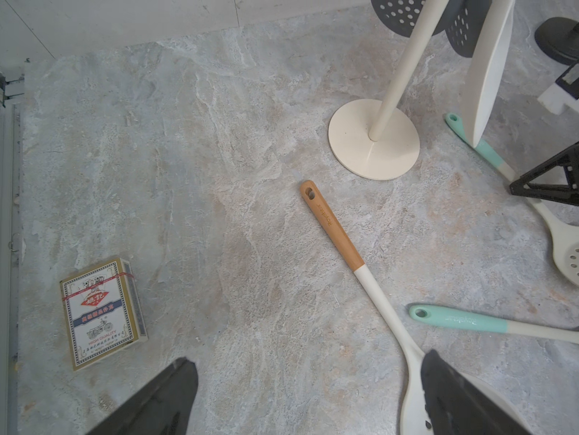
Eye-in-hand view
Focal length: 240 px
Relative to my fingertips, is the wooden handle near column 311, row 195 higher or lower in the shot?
higher
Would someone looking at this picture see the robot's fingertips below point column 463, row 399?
no
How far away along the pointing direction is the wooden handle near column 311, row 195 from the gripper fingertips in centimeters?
23.2
